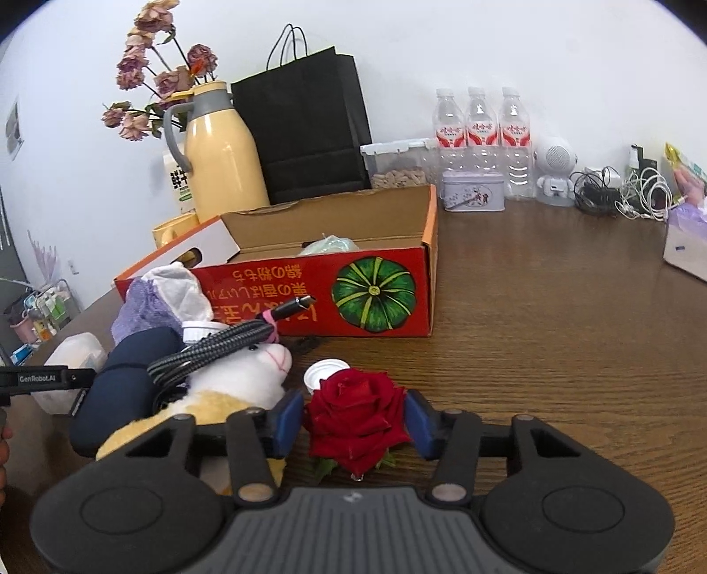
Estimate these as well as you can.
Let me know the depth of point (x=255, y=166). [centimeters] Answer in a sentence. From the viewpoint of this photo, point (x=255, y=166) is 52 centimeters away.
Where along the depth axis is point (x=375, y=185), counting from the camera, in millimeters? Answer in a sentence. In camera coordinates, point (x=375, y=185) has a depth of 543 millimeters.
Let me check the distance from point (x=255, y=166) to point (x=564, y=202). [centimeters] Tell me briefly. Straight-line distance, point (x=255, y=166) to point (x=564, y=202): 57 centimeters.
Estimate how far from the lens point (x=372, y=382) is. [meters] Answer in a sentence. The distance between the lens and point (x=372, y=382) is 0.14 meters.
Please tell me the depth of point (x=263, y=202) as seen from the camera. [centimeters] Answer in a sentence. Seen from the camera, point (x=263, y=202) lies at a depth of 56 centimeters.
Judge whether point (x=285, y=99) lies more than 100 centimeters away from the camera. no
